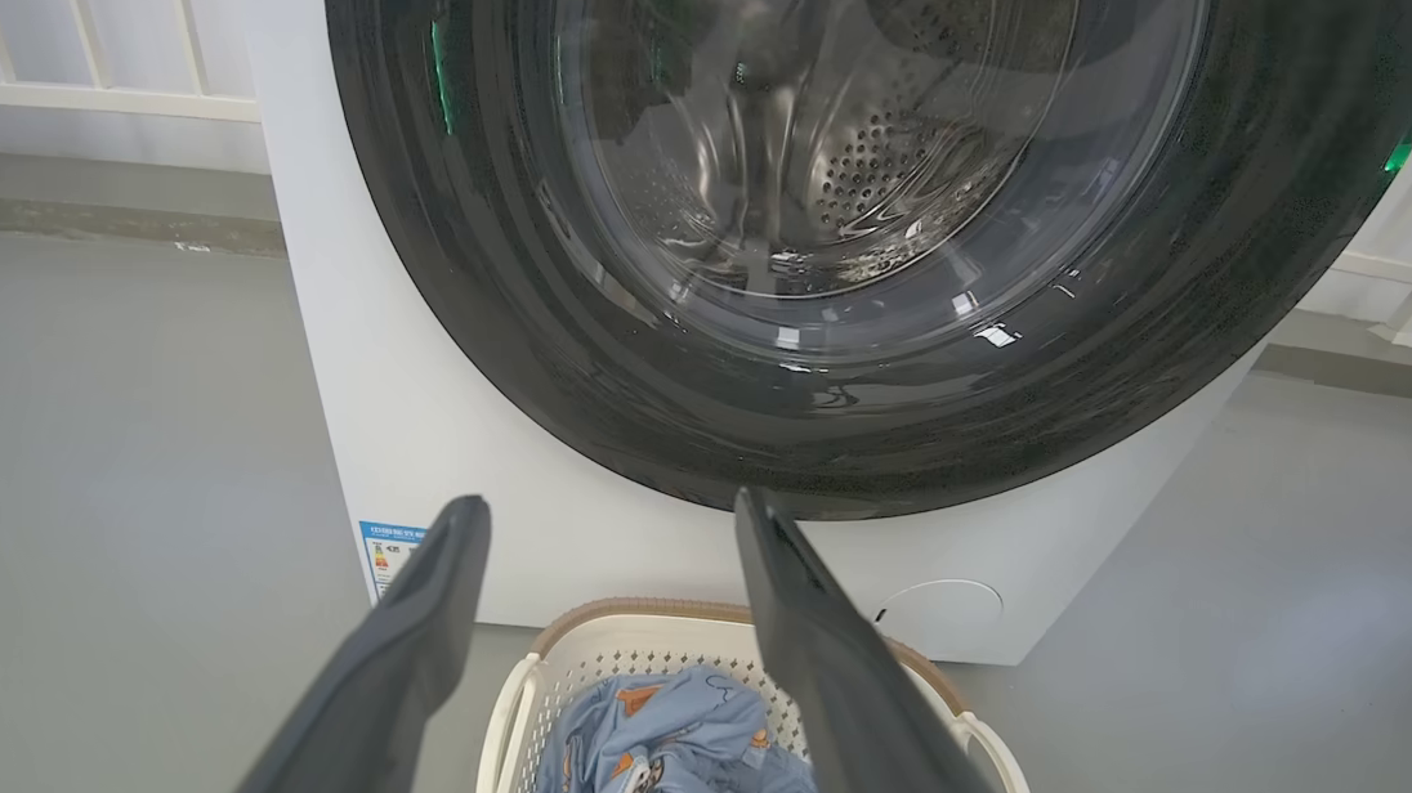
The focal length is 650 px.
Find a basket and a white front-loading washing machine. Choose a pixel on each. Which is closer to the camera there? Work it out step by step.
Basket: at (617, 636), depth ≈ 43.0 cm
White front-loading washing machine: at (847, 228), depth ≈ 36.6 cm
Compare the depths: 36.6 < 43.0
Answer: white front-loading washing machine
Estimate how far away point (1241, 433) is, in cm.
95.2
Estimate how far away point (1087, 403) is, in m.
0.34
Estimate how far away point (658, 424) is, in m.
0.37
